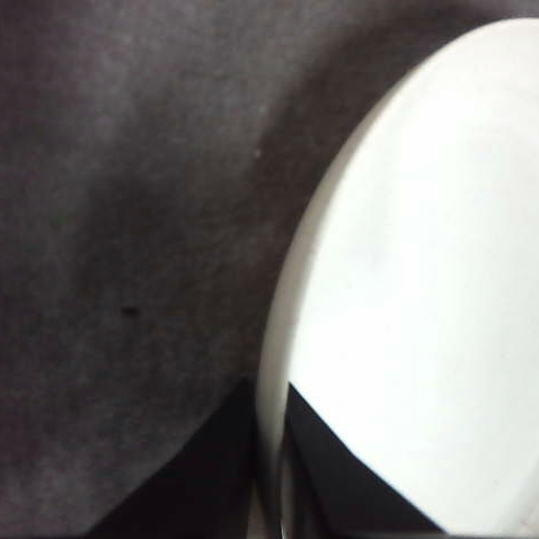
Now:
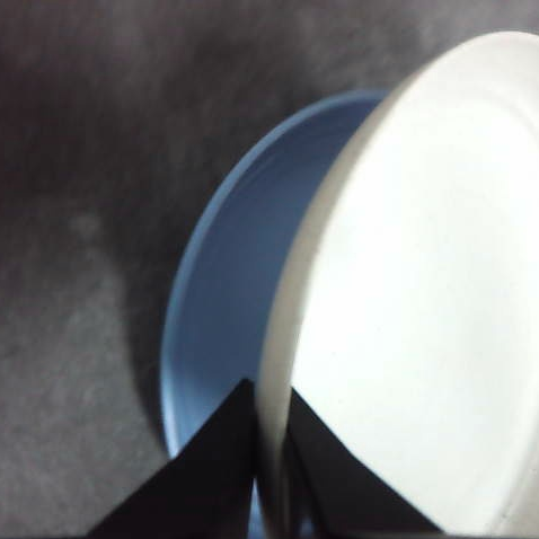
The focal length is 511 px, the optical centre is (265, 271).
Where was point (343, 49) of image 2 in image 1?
out of view
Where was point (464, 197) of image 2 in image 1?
out of view
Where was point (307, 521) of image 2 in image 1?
on the gripper
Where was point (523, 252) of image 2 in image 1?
out of view
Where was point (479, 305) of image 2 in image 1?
out of view
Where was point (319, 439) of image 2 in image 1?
on the gripper
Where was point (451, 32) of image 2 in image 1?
out of view
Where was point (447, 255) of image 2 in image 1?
out of view
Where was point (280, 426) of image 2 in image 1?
on the gripper
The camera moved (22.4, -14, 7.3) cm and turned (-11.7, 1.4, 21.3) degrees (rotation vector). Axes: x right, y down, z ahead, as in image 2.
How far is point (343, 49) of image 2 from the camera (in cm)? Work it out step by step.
Same point in image 1: out of view, so can't triangulate
Depth by eye ≈ 22.5 cm
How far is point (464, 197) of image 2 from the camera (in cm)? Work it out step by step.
Same point in image 1: out of view, so can't triangulate
Depth by eye ≈ 17.3 cm
